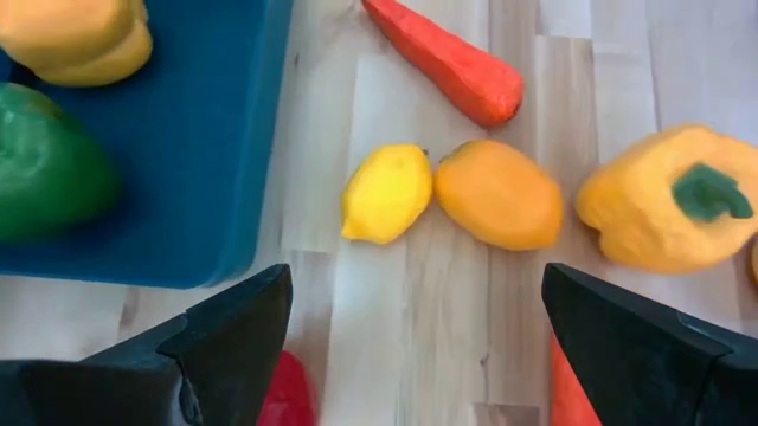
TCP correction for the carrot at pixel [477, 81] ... right: 5.1 cm, then up: 5.4 cm
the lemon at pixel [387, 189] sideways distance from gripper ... left: 0.8 cm
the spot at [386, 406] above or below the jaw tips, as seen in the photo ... below
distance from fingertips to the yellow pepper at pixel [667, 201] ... 15.3 cm
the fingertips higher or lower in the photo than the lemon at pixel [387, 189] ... lower
